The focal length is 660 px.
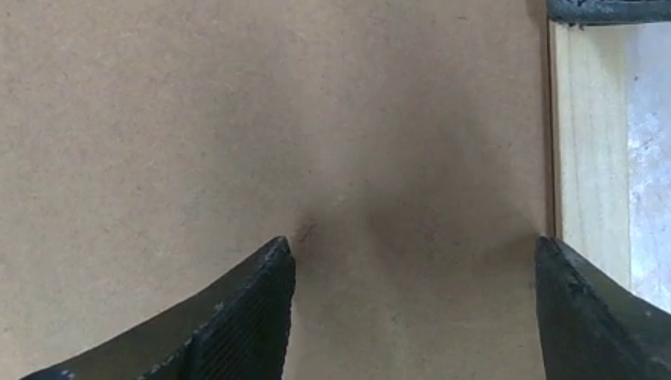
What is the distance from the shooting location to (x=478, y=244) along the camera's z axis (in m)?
0.145

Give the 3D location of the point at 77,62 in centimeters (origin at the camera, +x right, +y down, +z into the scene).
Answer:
(-5.7, -2.9, 15.4)

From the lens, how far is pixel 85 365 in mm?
84

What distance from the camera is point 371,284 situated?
14.9 centimetres

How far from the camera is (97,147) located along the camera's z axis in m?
0.155

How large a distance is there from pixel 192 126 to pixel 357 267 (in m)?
0.049

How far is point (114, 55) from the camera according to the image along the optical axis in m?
0.153

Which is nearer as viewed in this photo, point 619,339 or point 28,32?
point 619,339

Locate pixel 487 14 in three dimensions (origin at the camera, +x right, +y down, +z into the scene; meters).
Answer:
(0.034, -0.039, 0.142)

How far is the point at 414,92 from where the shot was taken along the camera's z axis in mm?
145

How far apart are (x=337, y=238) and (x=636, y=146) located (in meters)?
0.071

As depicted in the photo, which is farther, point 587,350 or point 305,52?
point 305,52

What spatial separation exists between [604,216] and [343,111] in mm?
63

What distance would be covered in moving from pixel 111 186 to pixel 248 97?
37 mm

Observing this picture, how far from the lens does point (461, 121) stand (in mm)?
144

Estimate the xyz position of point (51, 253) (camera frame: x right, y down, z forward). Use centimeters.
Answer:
(-6.4, 1.4, 15.9)

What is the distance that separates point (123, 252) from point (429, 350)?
0.073 meters

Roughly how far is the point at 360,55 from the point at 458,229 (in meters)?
0.044

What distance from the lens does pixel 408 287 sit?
147 millimetres

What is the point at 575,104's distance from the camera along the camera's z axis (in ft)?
0.462

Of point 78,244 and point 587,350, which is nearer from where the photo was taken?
point 587,350
